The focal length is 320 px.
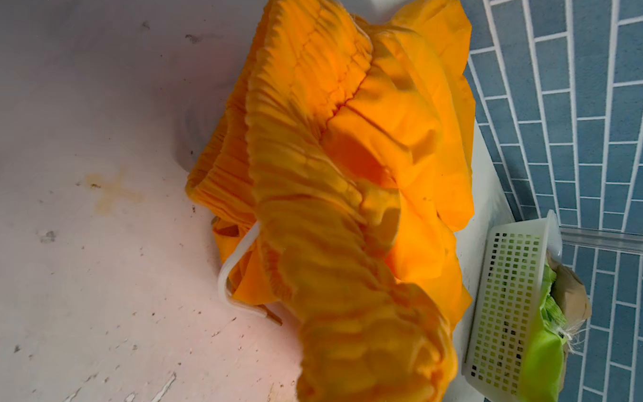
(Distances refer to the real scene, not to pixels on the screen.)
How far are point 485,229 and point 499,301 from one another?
13.6cm

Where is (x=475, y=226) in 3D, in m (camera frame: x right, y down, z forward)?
(0.289, 0.047, 0.566)

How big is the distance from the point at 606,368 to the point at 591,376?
33 millimetres

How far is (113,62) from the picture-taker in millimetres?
164

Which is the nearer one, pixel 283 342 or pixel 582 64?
pixel 283 342

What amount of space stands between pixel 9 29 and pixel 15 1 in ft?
0.036

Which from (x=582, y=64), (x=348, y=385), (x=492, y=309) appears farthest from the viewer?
(x=492, y=309)

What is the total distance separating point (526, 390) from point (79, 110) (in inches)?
22.24

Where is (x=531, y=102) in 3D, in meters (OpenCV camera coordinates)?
(0.325, -0.141, 0.464)

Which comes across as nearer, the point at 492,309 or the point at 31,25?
the point at 31,25

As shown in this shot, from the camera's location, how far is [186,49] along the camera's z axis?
0.187 m

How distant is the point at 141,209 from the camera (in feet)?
0.582

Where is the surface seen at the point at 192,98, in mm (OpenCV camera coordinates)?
(-72, -54, 191)

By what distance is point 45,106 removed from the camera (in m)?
0.149

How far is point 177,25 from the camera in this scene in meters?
0.182

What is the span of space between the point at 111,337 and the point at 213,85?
0.137 metres

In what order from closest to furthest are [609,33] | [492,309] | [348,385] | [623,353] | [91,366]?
[348,385], [91,366], [609,33], [492,309], [623,353]

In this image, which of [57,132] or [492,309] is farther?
[492,309]

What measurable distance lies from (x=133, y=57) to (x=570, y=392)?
92.6 cm

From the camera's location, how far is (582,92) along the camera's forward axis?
1.355 feet

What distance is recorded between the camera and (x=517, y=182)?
0.658m

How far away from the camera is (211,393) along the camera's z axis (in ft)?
0.706

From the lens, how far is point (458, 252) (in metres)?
0.513
